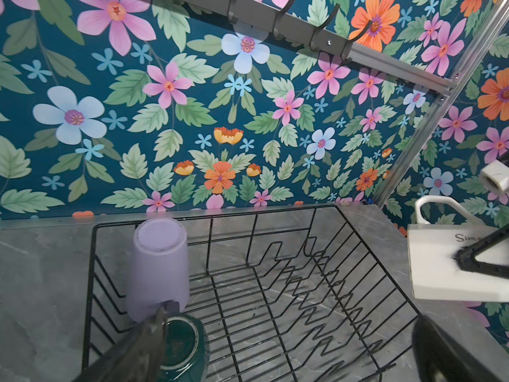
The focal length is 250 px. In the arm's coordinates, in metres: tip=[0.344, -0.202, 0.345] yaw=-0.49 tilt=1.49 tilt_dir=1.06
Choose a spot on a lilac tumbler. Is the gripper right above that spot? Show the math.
Lilac tumbler: pixel (158, 267)
Going straight down, the gripper lands: below the picture
Error right in the picture: about -0.098 m
Error up in the picture: about 0.162 m
Picture right, in the arm's axes = (cos(yaw), sin(yaw)) = (cos(-0.49), sin(-0.49)) = (0.882, -0.471)
Picture up, in the arm's axes = (-sin(yaw), cos(yaw)) = (0.471, 0.882)
Move = error right * picture right + error up * picture up = -0.098 * (0.882, -0.471) + 0.162 * (0.471, 0.882) = (-0.010, 0.189) m
Goal = tip + move = (0.344, -0.202) + (-0.010, 0.189) = (0.334, -0.013) m
Length of the move = sqrt((-0.010)^2 + 0.189^2) = 0.189 m
Lined up (within 0.02 m)? 0.189 >= 0.02, so no
